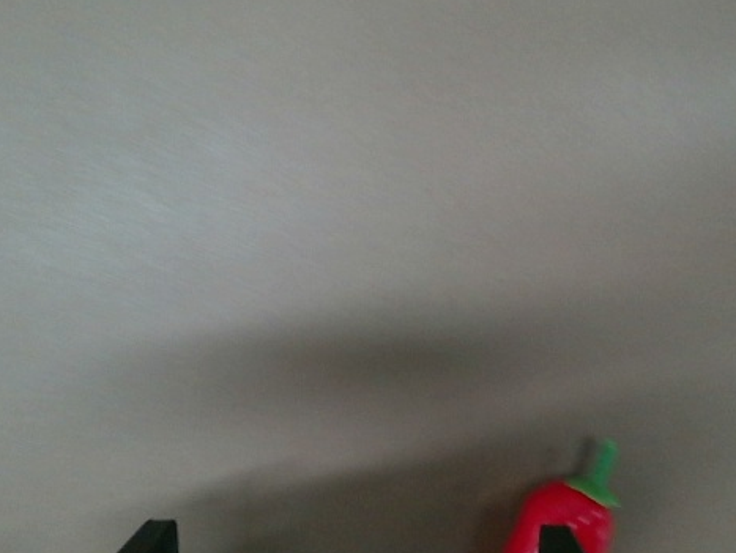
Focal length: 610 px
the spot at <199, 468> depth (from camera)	0.207 metres
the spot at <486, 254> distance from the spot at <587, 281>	0.041 metres
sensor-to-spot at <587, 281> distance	0.227 metres
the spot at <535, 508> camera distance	0.206 metres
